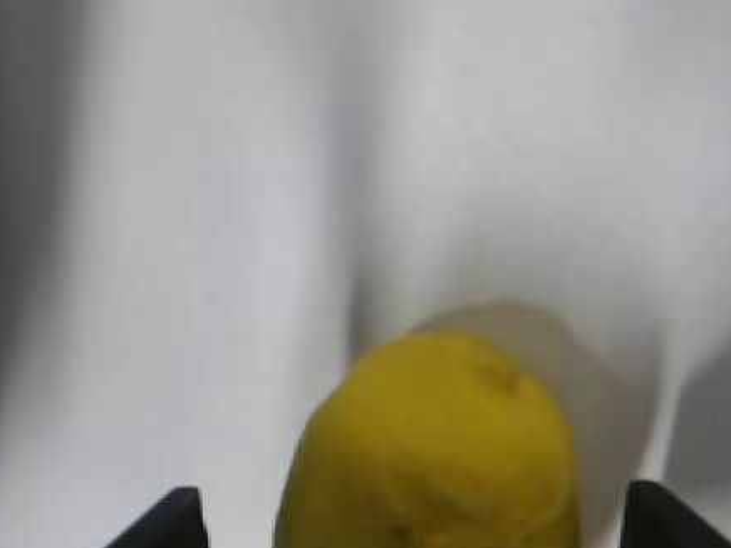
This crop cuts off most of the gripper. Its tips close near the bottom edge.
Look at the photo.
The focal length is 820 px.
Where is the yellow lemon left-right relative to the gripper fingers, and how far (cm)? right: 0.2
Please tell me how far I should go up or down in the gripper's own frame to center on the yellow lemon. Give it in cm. up: 1.8
